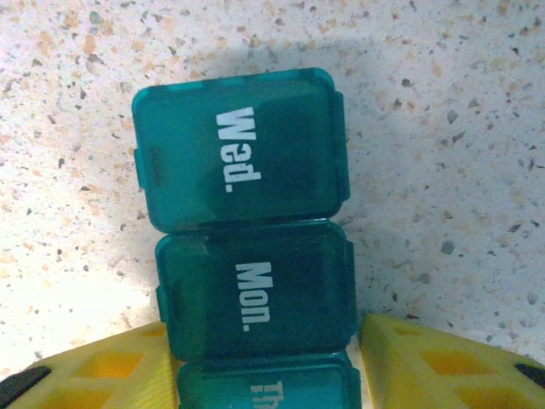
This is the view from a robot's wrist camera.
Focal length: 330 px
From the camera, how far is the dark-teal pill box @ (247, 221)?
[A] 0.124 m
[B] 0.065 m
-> [B]
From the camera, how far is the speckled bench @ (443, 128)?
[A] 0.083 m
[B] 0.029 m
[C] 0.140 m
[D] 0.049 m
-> [A]
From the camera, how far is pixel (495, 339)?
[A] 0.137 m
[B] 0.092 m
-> [B]
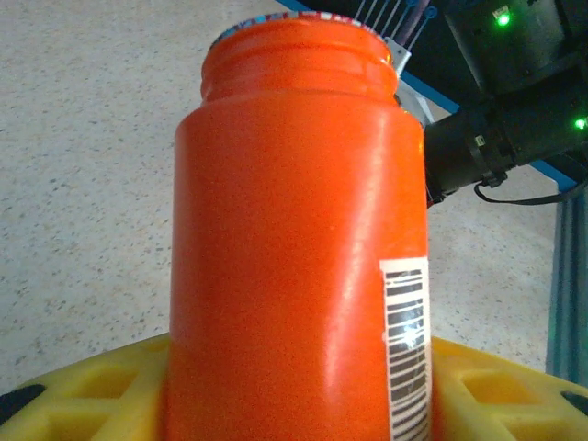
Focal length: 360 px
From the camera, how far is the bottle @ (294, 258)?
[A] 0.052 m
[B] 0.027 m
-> [A]
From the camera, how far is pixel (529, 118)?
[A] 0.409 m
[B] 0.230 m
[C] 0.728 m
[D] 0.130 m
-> [B]
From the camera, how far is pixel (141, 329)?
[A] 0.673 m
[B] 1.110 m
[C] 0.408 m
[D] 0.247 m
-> [D]
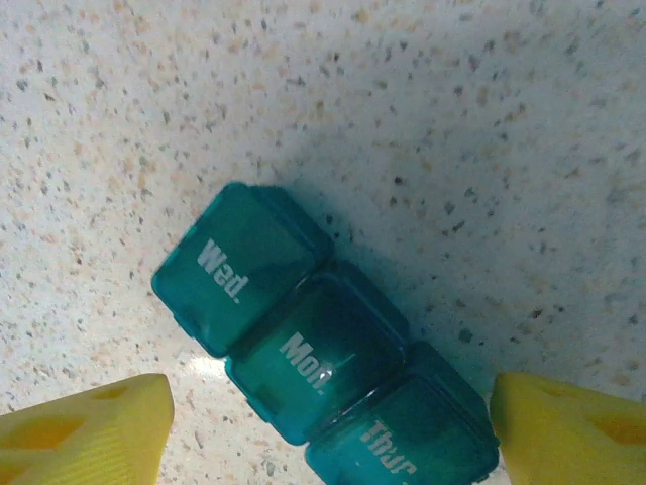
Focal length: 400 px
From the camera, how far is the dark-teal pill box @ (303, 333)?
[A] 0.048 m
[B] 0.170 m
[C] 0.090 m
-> [C]
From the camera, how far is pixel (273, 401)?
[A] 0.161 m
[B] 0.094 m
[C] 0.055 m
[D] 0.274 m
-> [B]
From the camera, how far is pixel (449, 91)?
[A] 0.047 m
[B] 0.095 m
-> [B]
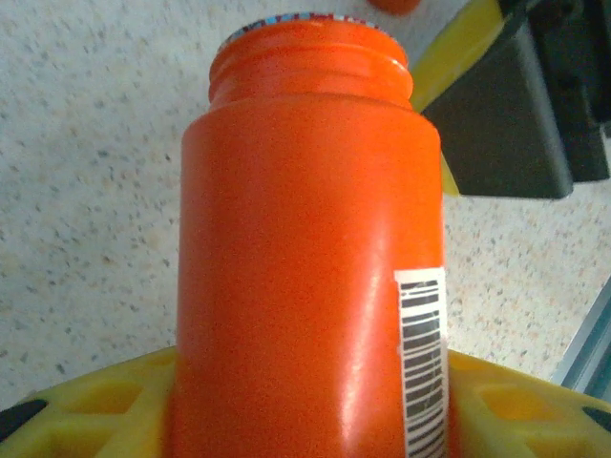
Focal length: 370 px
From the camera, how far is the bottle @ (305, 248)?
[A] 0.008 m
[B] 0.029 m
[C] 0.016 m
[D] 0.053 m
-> [D]
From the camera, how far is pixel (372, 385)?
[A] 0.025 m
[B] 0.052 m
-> [B]
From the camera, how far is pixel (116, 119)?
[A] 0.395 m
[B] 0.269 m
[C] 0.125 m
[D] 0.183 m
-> [D]
